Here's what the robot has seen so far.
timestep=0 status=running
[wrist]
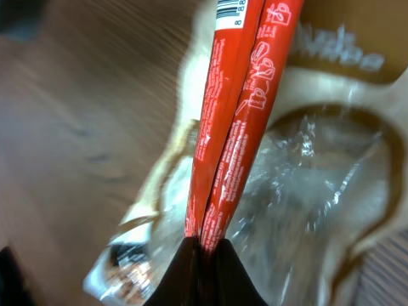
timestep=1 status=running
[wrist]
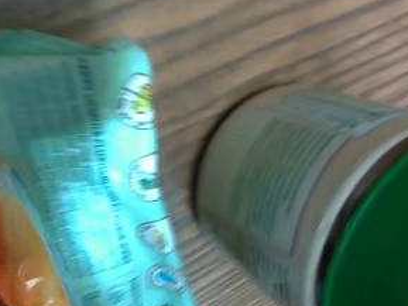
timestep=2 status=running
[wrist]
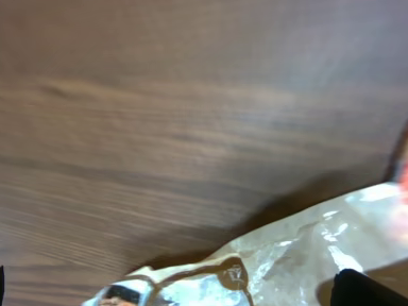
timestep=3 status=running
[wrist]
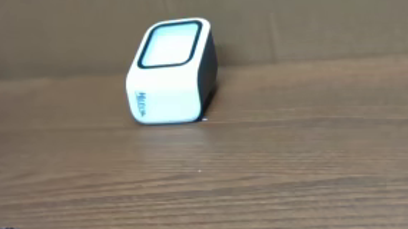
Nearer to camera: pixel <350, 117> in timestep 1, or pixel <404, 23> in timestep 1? pixel <350, 117> in timestep 1
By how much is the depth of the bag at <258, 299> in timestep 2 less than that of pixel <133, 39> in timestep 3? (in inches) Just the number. 19.3
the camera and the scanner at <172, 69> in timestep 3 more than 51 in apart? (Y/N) N
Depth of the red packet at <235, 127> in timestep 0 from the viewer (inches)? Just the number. 3.1
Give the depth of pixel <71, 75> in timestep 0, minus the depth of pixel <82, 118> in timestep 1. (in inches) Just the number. 6.2
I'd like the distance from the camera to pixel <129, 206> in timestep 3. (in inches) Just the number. 17.1
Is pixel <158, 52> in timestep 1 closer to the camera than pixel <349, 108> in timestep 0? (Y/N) N
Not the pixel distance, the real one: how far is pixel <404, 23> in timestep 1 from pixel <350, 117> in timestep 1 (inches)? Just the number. 3.3
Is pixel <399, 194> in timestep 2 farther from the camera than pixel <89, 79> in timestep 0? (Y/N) N
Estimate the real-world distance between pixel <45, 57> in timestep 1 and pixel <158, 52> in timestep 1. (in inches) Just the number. 1.9
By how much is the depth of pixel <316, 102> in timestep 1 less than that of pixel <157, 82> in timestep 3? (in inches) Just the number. 15.6
